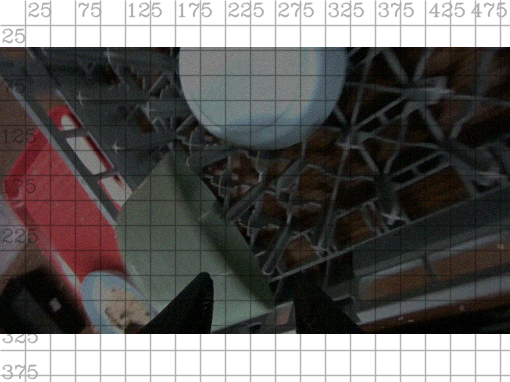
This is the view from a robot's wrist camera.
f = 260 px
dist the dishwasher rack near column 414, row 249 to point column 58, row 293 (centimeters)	66.5
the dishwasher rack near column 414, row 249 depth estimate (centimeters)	20.0
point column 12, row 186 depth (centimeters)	46.8
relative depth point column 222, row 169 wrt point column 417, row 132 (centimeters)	7.8
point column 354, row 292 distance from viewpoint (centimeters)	20.7
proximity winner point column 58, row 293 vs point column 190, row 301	point column 190, row 301
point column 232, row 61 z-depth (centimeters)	16.0
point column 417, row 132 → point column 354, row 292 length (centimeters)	13.9
